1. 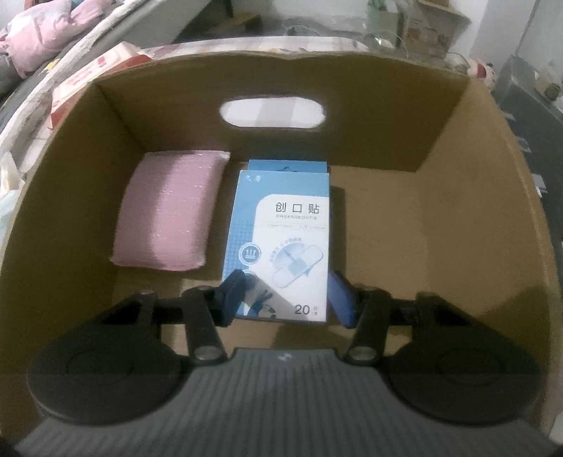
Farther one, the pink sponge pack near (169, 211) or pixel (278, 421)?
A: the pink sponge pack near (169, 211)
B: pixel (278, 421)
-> A
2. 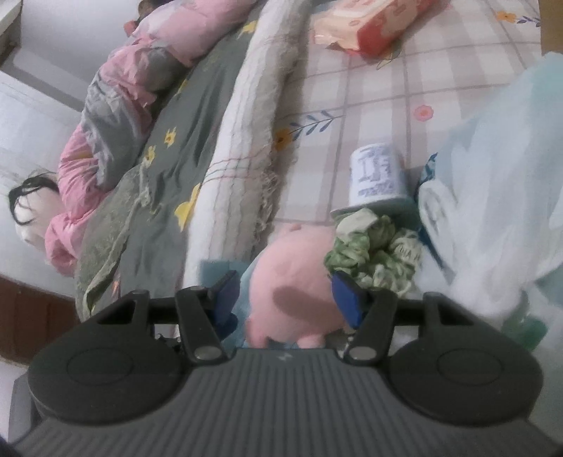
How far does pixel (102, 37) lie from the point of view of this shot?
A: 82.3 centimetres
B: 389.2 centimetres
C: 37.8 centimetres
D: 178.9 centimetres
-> D
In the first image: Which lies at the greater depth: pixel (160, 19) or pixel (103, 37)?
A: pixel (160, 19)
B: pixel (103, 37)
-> A
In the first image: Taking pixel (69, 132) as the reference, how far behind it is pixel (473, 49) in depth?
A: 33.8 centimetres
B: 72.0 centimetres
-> B
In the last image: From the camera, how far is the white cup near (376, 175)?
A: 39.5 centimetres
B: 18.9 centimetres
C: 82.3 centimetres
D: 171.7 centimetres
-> B
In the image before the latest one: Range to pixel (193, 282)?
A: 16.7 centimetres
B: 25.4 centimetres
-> A
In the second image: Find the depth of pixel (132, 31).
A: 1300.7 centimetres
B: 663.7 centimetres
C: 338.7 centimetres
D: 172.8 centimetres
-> D
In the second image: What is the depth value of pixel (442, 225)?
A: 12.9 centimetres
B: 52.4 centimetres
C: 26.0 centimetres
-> A
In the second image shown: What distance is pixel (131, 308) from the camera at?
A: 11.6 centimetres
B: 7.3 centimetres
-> B
